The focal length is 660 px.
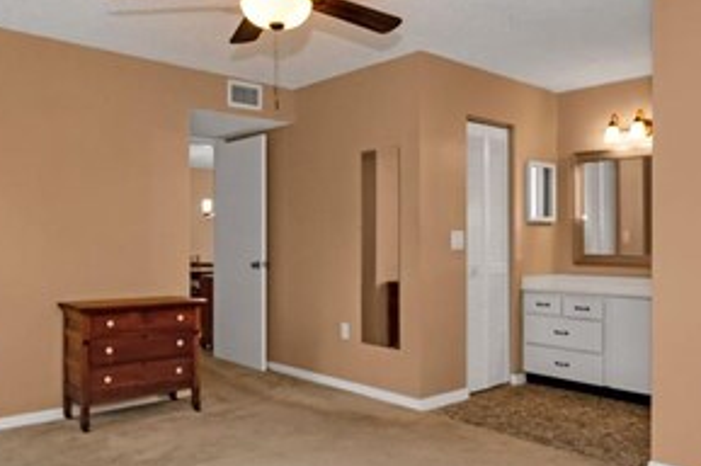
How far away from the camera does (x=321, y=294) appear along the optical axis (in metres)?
5.43

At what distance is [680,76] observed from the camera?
3287 mm

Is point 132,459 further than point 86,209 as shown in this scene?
No

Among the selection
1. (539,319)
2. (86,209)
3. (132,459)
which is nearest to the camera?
(132,459)

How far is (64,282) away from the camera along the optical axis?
4.44 m

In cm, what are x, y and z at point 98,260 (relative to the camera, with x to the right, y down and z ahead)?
(-177, 20, 460)

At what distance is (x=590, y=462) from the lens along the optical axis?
350 centimetres

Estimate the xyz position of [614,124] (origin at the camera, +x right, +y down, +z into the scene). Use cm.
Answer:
(214, -87, 537)

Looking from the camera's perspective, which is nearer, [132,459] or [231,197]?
[132,459]

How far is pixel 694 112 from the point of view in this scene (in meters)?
3.24

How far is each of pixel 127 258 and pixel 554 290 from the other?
3305mm

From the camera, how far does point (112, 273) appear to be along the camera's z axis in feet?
15.3

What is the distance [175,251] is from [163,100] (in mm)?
1124

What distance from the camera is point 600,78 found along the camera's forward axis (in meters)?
5.41

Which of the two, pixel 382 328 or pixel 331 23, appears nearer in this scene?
pixel 331 23

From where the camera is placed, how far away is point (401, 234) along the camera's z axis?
4.81 metres

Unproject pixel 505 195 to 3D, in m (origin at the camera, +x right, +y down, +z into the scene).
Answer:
(1.29, -0.30, 5.47)

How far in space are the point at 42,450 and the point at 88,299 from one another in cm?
114

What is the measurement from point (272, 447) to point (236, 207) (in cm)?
295

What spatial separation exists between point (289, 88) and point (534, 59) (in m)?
2.08

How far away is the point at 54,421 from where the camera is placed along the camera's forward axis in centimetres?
427

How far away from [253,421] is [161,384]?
662mm

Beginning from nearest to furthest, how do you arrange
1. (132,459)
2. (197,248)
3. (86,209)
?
(132,459)
(86,209)
(197,248)
